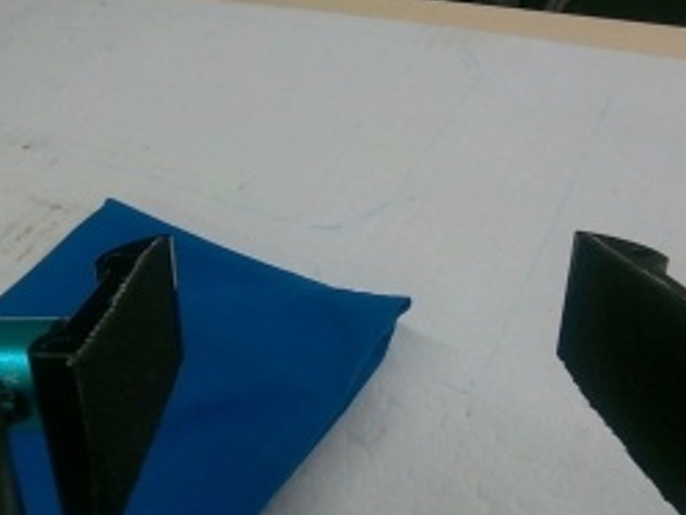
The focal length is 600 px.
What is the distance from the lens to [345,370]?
0.21 metres

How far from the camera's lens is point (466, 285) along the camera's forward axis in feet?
0.80

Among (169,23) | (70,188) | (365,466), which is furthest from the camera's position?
(169,23)

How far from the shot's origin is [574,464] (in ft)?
0.62

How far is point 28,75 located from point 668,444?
1.536 ft

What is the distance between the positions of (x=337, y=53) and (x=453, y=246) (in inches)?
7.51

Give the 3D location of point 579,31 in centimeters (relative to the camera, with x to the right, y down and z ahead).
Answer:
(14.3, -13.7, 37.5)

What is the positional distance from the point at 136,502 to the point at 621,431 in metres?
0.15

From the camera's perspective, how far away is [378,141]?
31.9 centimetres

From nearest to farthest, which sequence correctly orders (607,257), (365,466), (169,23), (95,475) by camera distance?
(95,475), (607,257), (365,466), (169,23)

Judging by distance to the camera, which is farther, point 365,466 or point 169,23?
point 169,23

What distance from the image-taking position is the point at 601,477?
184mm

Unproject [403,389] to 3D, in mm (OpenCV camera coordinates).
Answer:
(21, 47, 213)

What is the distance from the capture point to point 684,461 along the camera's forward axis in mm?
79

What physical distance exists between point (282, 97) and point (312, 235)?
4.94 inches

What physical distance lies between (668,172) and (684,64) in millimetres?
97

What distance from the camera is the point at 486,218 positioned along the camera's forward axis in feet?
0.88

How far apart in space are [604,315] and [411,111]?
0.845 ft

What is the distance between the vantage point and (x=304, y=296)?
23.8 centimetres

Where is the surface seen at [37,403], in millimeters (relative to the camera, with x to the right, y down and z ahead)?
(-38, 18, 71)

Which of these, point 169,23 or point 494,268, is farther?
point 169,23

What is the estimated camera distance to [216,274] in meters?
0.25

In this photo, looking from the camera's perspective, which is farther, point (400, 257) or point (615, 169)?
point (615, 169)
